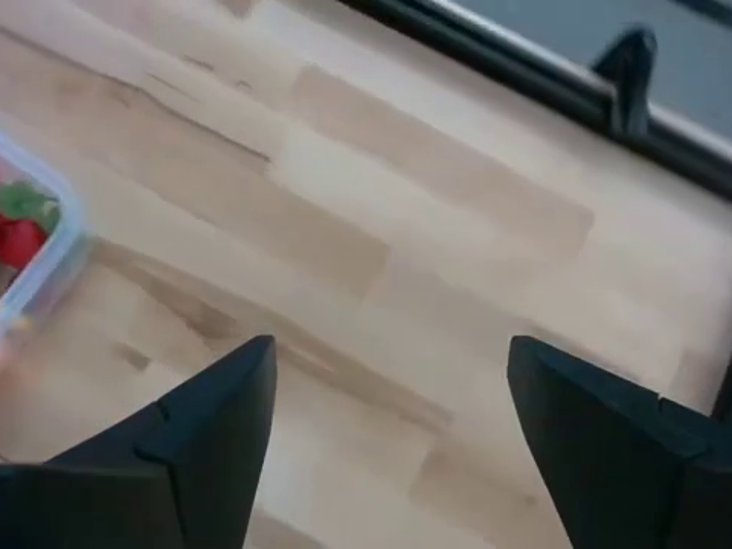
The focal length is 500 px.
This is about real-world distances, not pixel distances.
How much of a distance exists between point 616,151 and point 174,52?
312 mm

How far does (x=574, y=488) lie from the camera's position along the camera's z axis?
83 mm

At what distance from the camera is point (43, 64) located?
327mm

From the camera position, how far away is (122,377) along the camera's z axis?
293 mm

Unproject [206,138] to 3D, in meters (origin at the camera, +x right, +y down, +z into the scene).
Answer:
(-0.105, -0.090, 0.325)

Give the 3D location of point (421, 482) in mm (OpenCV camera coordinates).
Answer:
(33, 124, 296)

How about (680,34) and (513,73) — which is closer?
(513,73)

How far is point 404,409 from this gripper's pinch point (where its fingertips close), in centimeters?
20.5

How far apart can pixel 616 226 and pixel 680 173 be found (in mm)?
61

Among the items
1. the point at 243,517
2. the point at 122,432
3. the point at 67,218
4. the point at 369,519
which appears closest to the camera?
the point at 122,432

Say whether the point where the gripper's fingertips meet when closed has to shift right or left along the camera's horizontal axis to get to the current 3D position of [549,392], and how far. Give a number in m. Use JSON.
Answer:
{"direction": "right", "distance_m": 0.024}

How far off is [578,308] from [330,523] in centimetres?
20.4

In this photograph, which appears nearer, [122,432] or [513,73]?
[122,432]

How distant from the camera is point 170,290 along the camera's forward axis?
305mm

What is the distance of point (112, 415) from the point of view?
288 mm

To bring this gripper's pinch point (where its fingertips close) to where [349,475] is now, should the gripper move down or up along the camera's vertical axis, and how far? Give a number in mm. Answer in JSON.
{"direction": "down", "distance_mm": 100}

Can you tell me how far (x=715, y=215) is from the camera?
345 mm

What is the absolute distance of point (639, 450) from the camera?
0.07 meters

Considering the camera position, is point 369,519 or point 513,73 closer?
point 369,519

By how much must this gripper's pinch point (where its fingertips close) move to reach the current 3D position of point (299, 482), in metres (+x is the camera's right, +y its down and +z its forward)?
(-0.048, 0.104, 0.181)

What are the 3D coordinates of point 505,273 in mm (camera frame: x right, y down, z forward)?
(91, -1, 324)

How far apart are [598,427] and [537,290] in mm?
260

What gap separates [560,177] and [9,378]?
0.37m

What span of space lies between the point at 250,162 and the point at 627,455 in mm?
295

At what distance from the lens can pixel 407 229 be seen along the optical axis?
1.064ft

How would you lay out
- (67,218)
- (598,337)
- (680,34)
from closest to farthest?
1. (67,218)
2. (598,337)
3. (680,34)

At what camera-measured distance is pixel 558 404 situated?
87 mm
